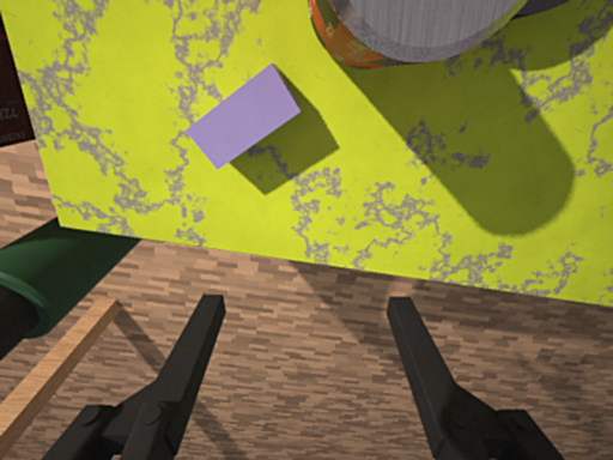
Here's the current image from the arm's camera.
Query: Still short of the block after the jaws advance 2 inches straight ahead? Return JSON.
Result: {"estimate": true}
Query: Say how far the tool tip is from the spot at 20,243. In inches, please. Return JSON.
Result: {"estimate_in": 13.2}
Query: teleop check: sideways distance from claw to the block, in inches? Return JSON. Positive means right.
Result: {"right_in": -1.6}
Query: alignment move for the spot at 431,70, in inches? Return JSON. Count right and up as positive.
Result: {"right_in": 3.3, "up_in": 3.2}
Query: Where does the block lie vertically with respect to the gripper's line of approach, according to the wrist camera, in inches? Return JSON. Positive means up.
Result: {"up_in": 2.2}
Query: Estimate the left/right move needed to align the gripper with the spot at 568,4. In inches, please. Return JSON. Positive means right.
Result: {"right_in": 6.3}
Query: Distance from the jaw tips to the spot at 431,70 along the approach axis, in inches? Return JSON.
Result: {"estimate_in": 5.3}
Query: From the gripper's perspective, how far above or below its aim is the spot at 568,4, in inches? Return JSON. Count up as positive.
Result: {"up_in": 4.6}
